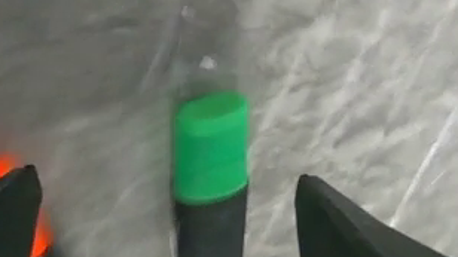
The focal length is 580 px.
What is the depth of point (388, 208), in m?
0.278
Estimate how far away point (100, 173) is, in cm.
19.1
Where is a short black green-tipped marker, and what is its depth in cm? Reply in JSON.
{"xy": [211, 124], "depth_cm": 18.1}
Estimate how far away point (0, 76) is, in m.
0.160
